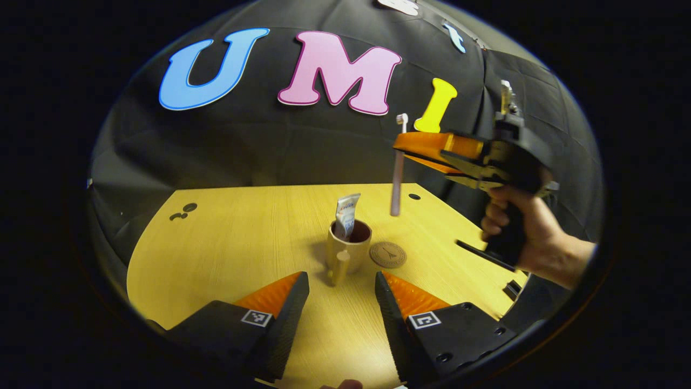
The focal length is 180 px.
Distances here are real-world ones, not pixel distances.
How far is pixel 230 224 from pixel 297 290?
374mm

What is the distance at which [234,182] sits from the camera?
506 mm

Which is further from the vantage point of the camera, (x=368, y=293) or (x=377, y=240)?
(x=377, y=240)

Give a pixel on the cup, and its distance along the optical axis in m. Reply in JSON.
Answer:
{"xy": [349, 246], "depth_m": 0.272}

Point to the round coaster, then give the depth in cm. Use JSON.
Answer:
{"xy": [387, 254], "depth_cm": 37.4}

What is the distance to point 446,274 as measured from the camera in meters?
0.33

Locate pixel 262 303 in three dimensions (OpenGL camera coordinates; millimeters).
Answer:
(-54, -77, -84)

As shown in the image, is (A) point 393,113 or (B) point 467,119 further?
(B) point 467,119

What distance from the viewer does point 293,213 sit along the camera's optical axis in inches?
18.60

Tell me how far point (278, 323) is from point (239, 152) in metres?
0.53

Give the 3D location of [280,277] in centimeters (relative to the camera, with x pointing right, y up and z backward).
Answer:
(-11.9, -16.8, -28.0)

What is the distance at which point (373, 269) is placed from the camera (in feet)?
1.10

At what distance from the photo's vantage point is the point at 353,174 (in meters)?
0.64

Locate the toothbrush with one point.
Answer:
(398, 183)

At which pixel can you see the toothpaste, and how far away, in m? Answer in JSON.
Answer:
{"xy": [345, 216], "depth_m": 0.295}

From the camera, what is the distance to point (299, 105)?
0.40 metres

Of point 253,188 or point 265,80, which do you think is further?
point 253,188

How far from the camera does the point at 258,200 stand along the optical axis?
494mm

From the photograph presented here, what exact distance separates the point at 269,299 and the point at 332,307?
7.98 inches

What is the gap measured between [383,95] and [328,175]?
0.37 m

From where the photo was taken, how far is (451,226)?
1.689ft
